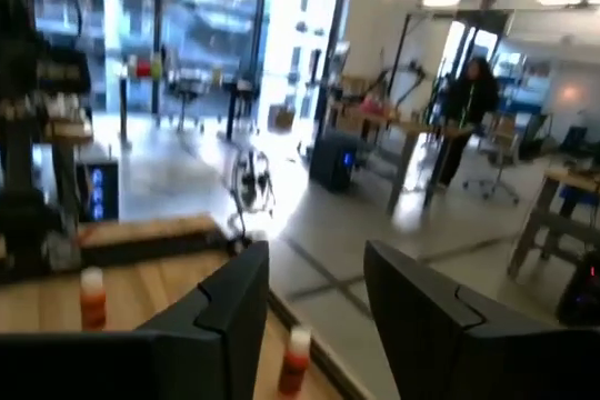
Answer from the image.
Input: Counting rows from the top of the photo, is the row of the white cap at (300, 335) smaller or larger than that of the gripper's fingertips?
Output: Larger.
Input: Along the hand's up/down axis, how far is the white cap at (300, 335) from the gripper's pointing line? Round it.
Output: 28 cm down.
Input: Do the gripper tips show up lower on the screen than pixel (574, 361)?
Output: No.
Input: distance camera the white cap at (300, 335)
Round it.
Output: About 47 cm.
